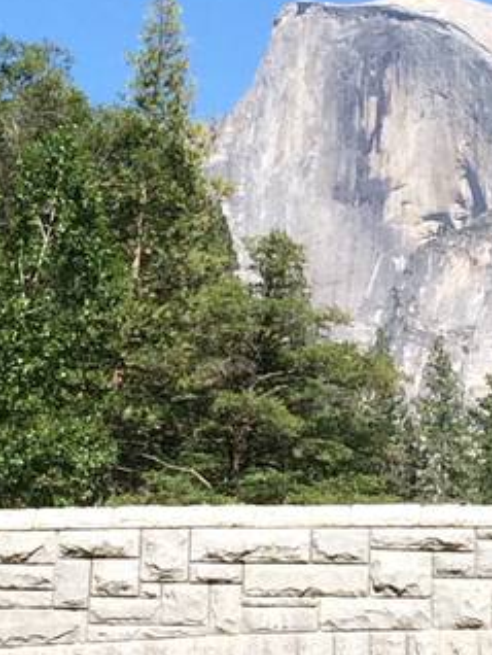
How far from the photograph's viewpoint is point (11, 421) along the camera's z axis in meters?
25.9

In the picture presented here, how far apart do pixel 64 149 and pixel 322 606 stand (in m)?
22.4

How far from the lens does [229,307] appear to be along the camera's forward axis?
4016cm

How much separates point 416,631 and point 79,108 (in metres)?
32.8

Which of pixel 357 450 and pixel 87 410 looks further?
pixel 357 450

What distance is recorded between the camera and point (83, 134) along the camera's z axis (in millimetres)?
40419

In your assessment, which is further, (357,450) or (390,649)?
(357,450)

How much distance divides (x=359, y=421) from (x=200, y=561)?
33.5 meters

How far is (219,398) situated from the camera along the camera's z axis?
131ft

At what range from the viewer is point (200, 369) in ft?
131

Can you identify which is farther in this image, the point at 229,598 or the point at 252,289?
the point at 252,289

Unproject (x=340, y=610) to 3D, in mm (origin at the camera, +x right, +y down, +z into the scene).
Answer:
(561, 1678, 10972)

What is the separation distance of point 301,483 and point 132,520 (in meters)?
30.6

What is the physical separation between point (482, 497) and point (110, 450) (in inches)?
1481

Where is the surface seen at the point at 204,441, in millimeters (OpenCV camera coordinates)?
(-927, 2566, 41452)

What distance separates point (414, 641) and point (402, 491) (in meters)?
61.9

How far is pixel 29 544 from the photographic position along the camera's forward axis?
11134 millimetres

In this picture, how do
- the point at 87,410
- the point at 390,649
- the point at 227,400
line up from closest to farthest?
the point at 390,649
the point at 87,410
the point at 227,400

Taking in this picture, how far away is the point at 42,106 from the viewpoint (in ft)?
148

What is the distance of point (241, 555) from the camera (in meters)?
11.1

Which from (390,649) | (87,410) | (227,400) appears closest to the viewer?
(390,649)

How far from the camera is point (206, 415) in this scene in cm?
4150

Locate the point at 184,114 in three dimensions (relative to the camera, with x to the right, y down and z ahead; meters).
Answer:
(-1.39, -4.80, 41.31)
